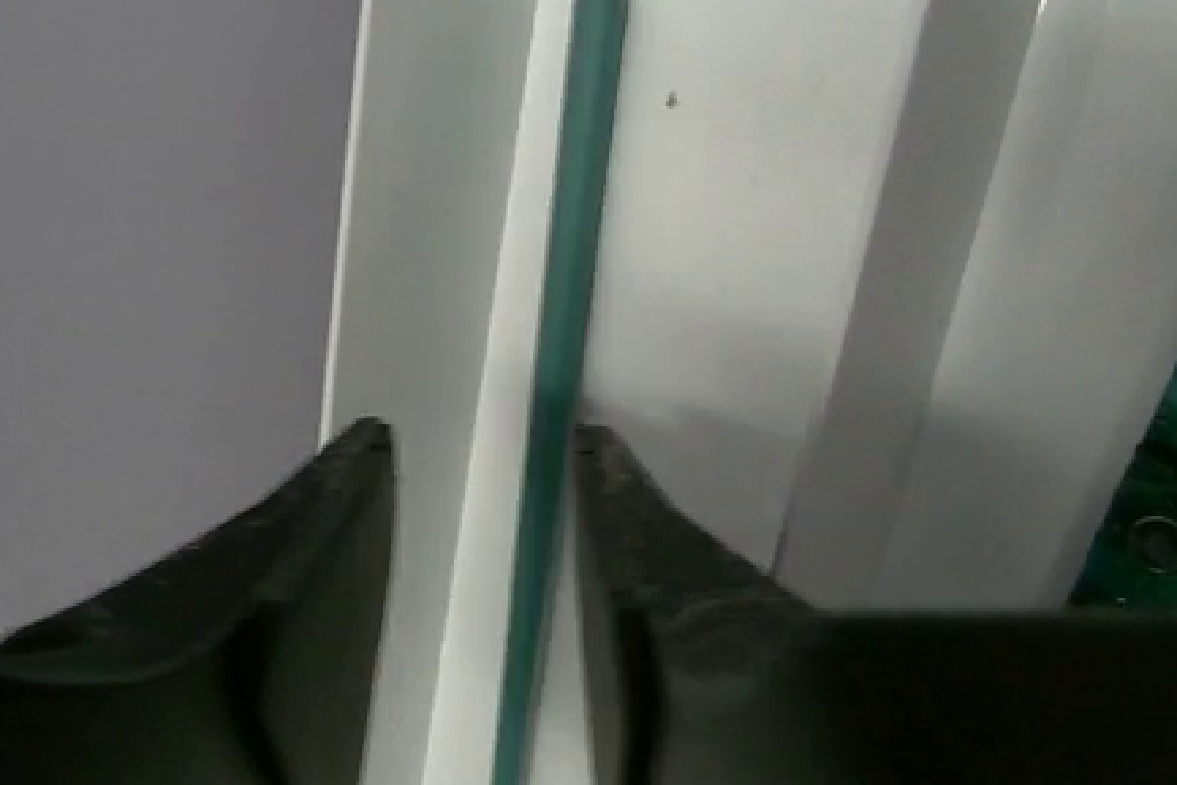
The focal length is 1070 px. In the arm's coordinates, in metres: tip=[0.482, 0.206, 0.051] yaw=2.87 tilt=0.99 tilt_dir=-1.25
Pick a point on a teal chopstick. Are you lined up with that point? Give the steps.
Teal chopstick: at (599, 9)
Going straight down, the gripper lands at: (627, 408)
Error right in the picture ~ -0.002 m
Error up in the picture ~ 0.063 m
Picture right, in the arm's axes = (cos(yaw), sin(yaw)) = (cos(2.87), sin(2.87)) = (-0.963, 0.268)
Picture up, in the arm's axes = (-sin(yaw), cos(yaw)) = (-0.268, -0.963)
Move = error right * picture right + error up * picture up = -0.002 * (-0.963, 0.268) + 0.063 * (-0.268, -0.963) = (-0.015, -0.061) m
New position = tip + move = (0.482, 0.206) + (-0.015, -0.061) = (0.467, 0.145) m
Length of the move = sqrt((-0.015)**2 + (-0.061)**2) = 0.063 m
Lined up (within 0.02 m)? 0.063 >= 0.02, so no
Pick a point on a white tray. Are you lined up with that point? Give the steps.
White tray: at (979, 31)
Going straight down, the gripper lands at: (627, 408)
Error right in the picture ~ 0.060 m
Error up in the picture ~ 0.053 m
Picture right, in the arm's axes = (cos(yaw), sin(yaw)) = (cos(2.87), sin(2.87)) = (-0.963, 0.268)
Picture up, in the arm's axes = (-sin(yaw), cos(yaw)) = (-0.268, -0.963)
Move = error right * picture right + error up * picture up = 0.060 * (-0.963, 0.268) + 0.053 * (-0.268, -0.963) = (-0.072, -0.035) m
New position = tip + move = (0.482, 0.206) + (-0.072, -0.035) = (0.410, 0.171) m
Length of the move = sqrt((-0.072)**2 + (-0.035)**2) = 0.080 m
Lined up (within 0.02 m)? 0.080 >= 0.02, so no
